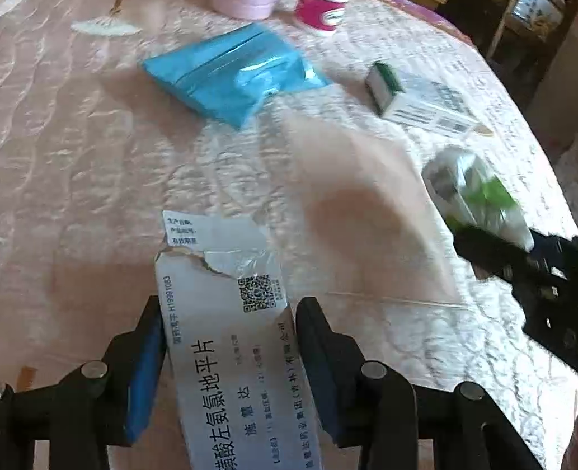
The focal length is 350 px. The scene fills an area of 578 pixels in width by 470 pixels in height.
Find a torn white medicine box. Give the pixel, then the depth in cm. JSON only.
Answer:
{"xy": [238, 387], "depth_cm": 9.9}

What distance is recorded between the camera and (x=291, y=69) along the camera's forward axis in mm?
232

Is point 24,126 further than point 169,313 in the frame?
Yes

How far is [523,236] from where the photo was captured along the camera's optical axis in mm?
153

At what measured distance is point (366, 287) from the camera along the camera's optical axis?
0.182 m

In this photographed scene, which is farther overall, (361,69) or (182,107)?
(361,69)

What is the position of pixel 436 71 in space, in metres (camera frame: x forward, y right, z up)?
(0.382, 0.201, 0.204)

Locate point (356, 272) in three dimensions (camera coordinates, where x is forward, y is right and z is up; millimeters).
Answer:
(185, 37, -20)

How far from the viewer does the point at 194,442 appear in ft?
0.290

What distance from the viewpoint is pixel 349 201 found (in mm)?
210

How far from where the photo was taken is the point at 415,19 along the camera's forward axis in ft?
1.640

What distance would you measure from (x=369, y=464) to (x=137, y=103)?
0.226m

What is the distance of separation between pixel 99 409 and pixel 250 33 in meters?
0.252

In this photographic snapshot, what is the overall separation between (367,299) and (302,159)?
0.095 meters

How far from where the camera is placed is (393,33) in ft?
1.343

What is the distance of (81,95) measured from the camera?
0.618 ft

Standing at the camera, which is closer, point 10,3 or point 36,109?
point 36,109

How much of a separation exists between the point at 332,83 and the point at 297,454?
0.829ft
